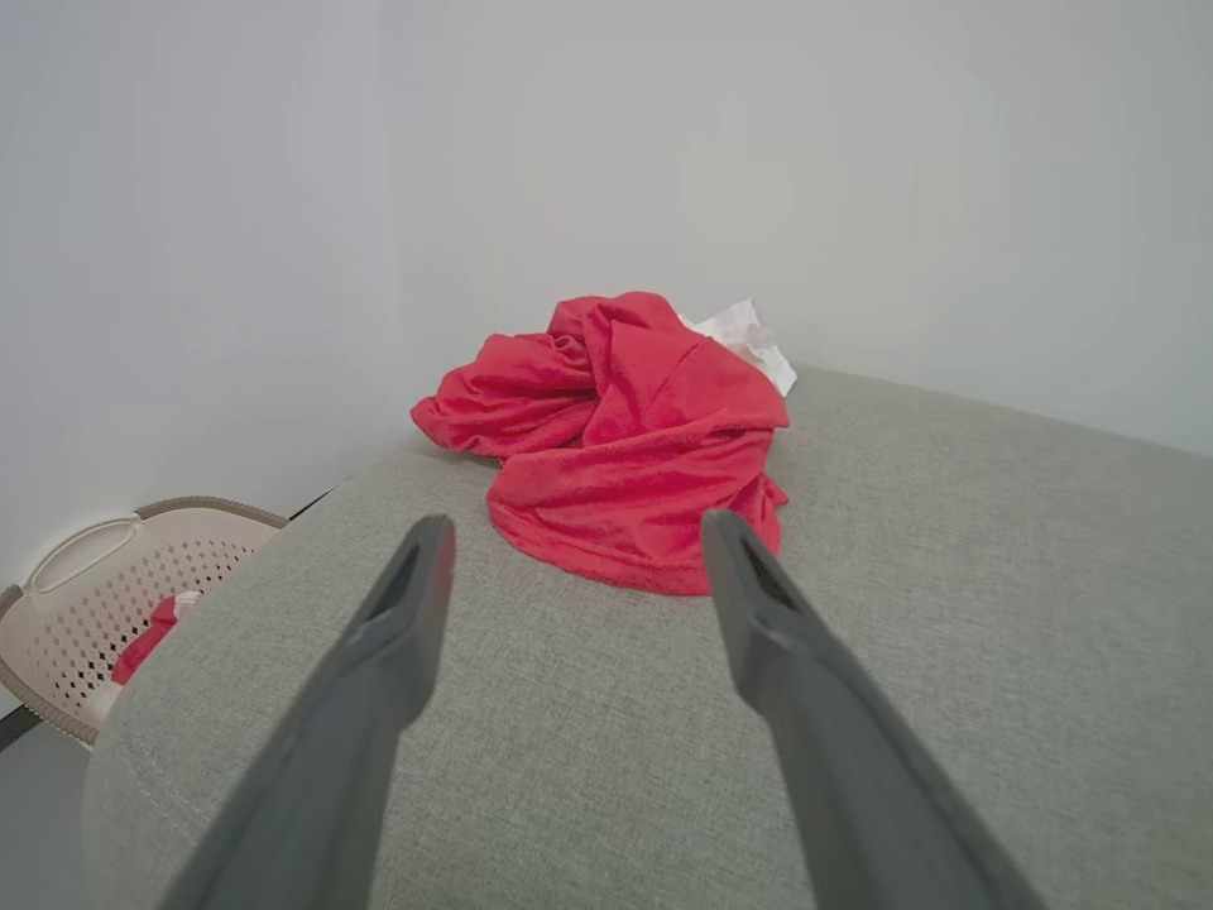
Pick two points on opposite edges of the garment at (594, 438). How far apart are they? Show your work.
Actual size ≈ 20.6 cm
Edge pixels: (415, 422), (768, 454)
Size in pixels = √((768 − 415)² + (454 − 422)²) = 354 px
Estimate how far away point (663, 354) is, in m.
0.35
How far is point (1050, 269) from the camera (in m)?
0.60
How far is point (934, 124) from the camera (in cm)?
57.7
